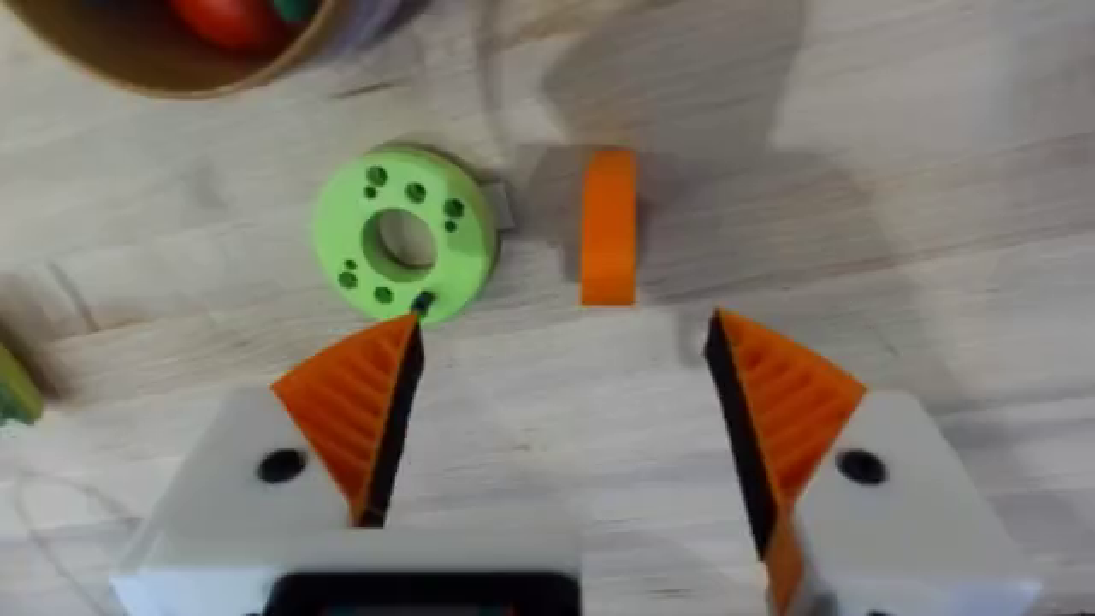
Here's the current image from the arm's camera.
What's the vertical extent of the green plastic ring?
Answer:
0.9 inches
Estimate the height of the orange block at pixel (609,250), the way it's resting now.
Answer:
3.4 inches
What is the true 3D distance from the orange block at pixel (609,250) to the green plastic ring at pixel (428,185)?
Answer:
4.0 inches
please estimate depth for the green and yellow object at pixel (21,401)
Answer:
14.5 inches
